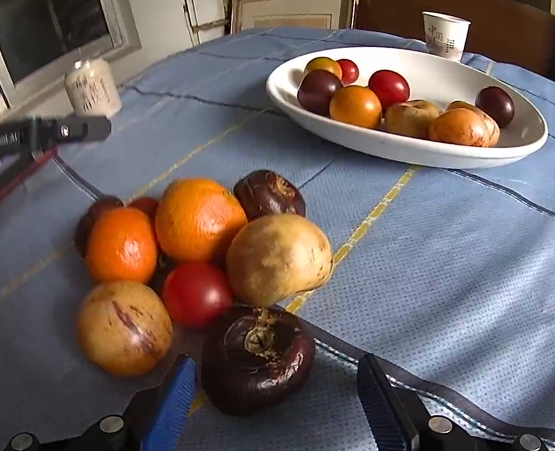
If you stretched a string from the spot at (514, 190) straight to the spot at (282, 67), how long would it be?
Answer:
That's roughly 23.8 cm.
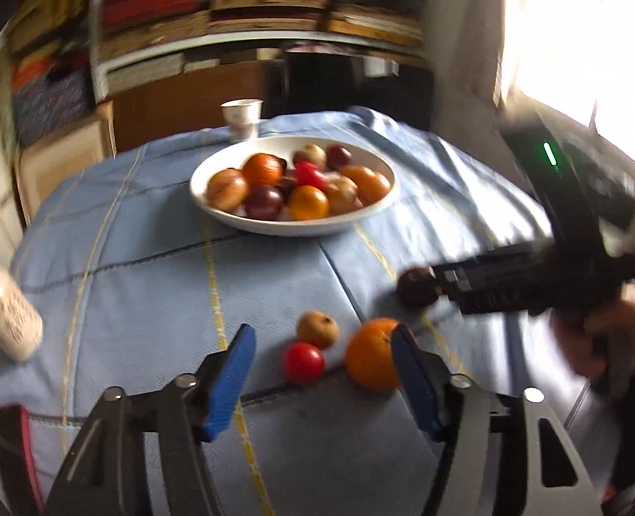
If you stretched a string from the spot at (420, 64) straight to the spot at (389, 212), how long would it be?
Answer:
That's roughly 163.6 cm.
